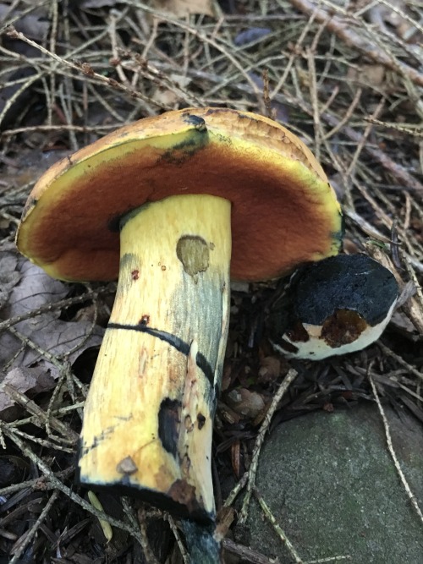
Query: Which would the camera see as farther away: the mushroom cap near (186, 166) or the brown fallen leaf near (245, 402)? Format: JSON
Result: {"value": "brown fallen leaf"}
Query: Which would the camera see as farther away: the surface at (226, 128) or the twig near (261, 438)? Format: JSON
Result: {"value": "twig near (261, 438)"}
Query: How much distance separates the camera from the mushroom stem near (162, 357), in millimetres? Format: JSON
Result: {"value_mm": 215}
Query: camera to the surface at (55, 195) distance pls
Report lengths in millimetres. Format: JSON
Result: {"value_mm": 219}
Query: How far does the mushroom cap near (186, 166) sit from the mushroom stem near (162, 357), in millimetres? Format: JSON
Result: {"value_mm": 57}
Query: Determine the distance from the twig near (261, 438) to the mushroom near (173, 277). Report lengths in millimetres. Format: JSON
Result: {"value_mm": 66}
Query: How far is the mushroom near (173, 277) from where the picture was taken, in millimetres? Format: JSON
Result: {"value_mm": 227}
